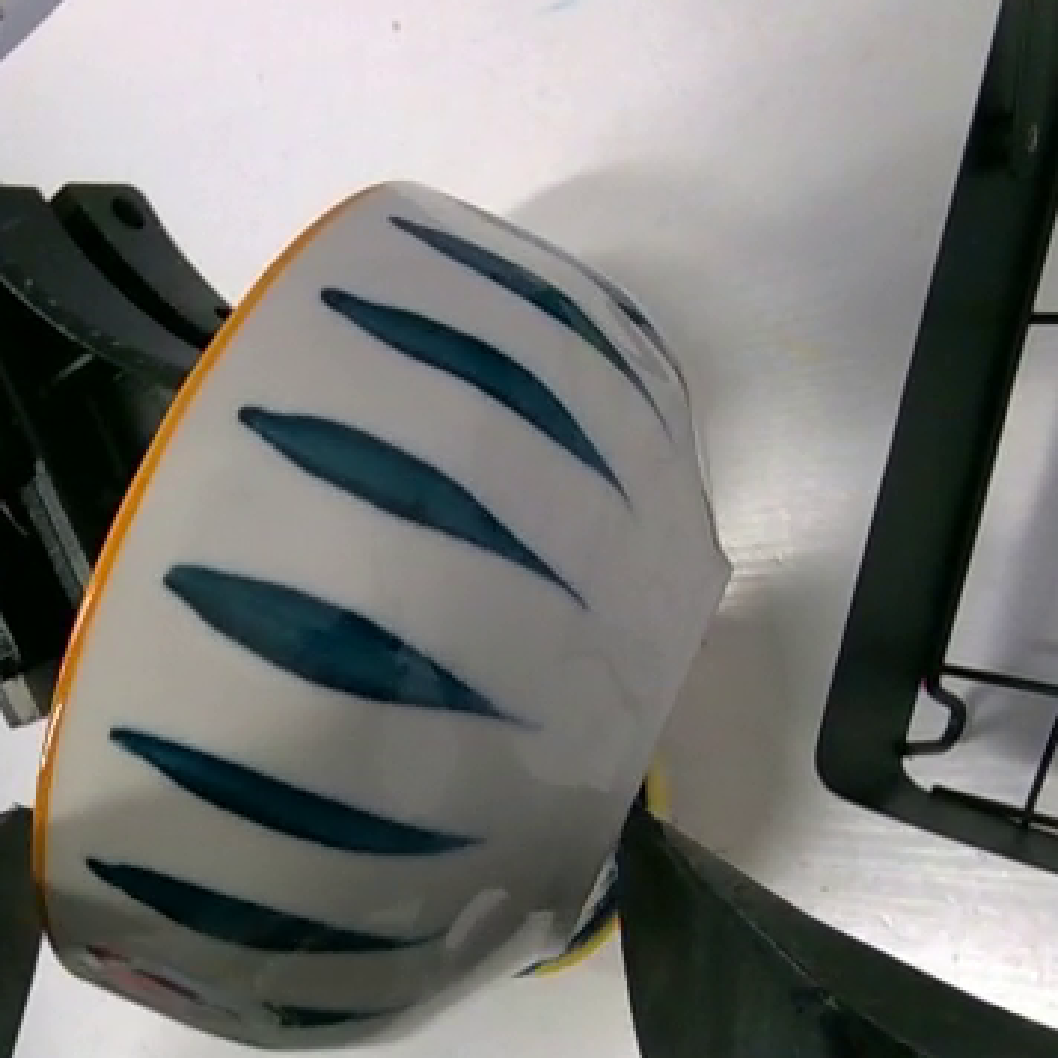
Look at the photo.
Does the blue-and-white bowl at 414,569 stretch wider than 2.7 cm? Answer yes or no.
yes
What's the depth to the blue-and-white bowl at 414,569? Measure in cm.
Somewhere near 10.4 cm.
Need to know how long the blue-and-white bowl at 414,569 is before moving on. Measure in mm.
I'd put the blue-and-white bowl at 414,569 at 92 mm.
